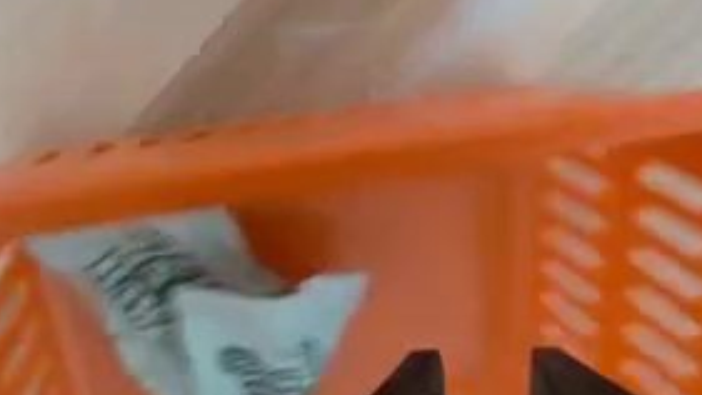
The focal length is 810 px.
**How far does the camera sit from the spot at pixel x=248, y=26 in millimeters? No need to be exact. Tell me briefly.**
128 millimeters.

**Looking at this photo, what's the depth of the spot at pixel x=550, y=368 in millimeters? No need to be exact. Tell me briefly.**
Depth: 97 millimeters.

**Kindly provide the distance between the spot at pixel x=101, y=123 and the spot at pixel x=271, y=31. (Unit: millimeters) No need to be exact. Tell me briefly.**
About 30 millimeters, straight-line.

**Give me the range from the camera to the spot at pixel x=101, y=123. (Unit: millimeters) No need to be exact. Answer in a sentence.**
That's 129 millimeters.

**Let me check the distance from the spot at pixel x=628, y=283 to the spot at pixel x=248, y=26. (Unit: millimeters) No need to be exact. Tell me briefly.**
72 millimeters

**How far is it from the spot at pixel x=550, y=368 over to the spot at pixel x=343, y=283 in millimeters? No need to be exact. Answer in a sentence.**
I'd say 48 millimeters.

